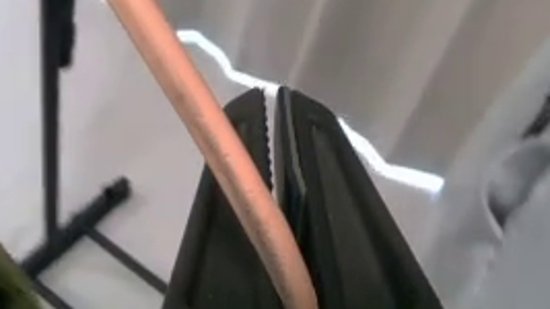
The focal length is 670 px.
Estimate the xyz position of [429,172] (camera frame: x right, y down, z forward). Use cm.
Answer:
(33.2, 3.6, 147.6)

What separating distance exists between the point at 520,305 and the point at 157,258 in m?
0.936

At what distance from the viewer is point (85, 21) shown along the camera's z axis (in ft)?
5.172

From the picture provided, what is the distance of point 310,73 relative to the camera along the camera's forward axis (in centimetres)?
143.7

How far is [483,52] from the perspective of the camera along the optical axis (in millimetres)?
1235

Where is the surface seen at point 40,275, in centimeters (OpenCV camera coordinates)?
(-41.0, 21.0, 113.8)

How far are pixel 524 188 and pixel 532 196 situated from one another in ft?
0.040

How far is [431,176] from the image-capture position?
4.850 feet

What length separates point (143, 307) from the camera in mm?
1158

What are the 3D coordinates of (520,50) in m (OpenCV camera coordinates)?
(0.426, -0.183, 1.190)

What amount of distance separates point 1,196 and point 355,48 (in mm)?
758

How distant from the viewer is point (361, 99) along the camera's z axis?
1459 mm

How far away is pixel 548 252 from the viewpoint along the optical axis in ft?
1.147

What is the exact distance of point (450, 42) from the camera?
1.252 metres

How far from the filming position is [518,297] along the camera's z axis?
1.209 feet
